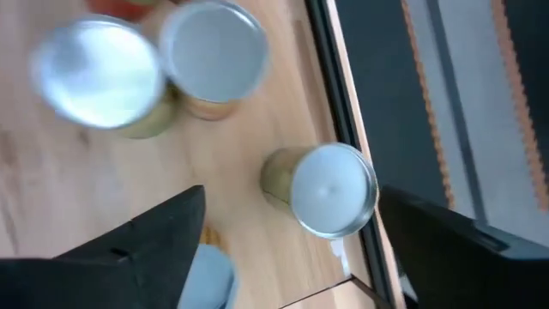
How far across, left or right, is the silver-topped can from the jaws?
0.031 m to the right.
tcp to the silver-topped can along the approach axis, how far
Approximately 0.082 m.
